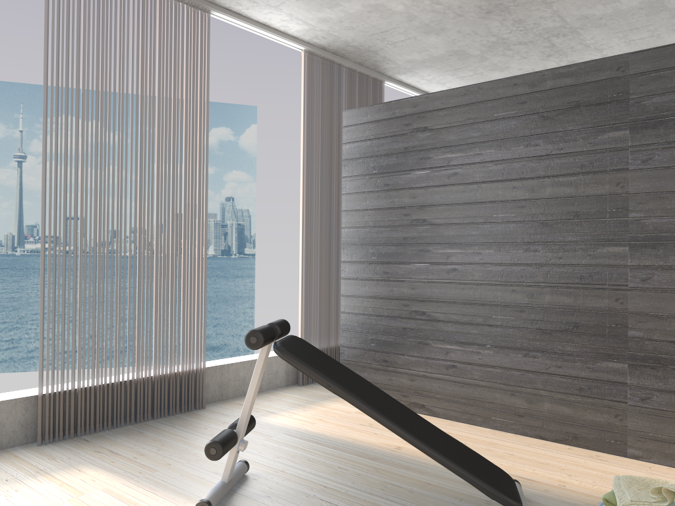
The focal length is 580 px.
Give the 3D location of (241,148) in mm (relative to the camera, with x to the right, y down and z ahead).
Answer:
(-5486, -5976, 33436)

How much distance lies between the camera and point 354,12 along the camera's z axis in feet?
13.5

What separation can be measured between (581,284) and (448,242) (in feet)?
2.85

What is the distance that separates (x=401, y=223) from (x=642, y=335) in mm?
1636

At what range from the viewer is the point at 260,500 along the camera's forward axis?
2489 mm

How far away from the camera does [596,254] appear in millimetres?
3191

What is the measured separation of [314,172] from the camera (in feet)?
15.9

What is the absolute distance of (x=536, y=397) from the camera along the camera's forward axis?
3.40 meters

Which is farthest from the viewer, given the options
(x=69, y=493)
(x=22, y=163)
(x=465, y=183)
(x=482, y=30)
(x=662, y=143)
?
(x=22, y=163)

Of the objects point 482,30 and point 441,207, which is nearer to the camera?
point 441,207

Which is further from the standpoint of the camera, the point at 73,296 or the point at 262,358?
the point at 73,296

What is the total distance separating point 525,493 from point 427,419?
47.9 inches

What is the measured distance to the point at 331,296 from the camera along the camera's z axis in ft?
16.4

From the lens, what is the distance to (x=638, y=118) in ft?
10.1

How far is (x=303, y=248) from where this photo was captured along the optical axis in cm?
472

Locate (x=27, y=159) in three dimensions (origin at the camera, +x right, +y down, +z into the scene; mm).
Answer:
(-15808, -4754, 29795)

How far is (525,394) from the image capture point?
344 cm

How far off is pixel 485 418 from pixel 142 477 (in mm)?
2019

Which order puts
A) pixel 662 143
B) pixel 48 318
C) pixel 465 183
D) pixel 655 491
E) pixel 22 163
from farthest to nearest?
pixel 22 163
pixel 465 183
pixel 48 318
pixel 662 143
pixel 655 491

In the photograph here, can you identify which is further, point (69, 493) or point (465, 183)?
point (465, 183)

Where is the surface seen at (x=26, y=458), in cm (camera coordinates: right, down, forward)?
(-158, 104, 297)

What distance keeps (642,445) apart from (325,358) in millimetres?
1783

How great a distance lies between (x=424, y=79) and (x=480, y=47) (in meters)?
0.92
